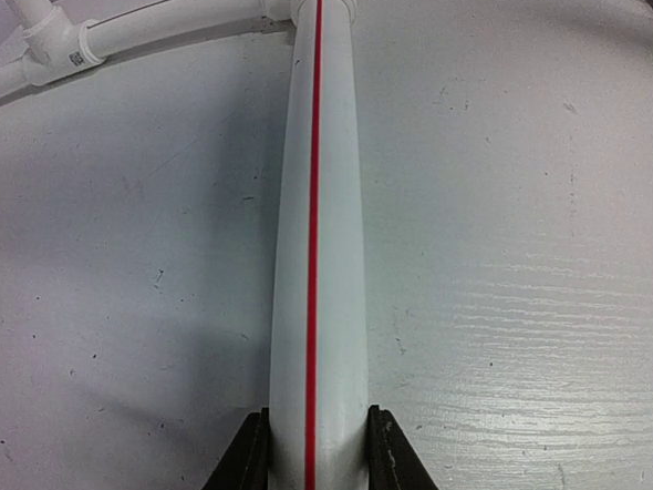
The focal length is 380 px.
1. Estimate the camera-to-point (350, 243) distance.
4.0 in
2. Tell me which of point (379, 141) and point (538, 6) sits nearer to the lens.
Point (379, 141)
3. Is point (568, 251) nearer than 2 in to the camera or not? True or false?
False
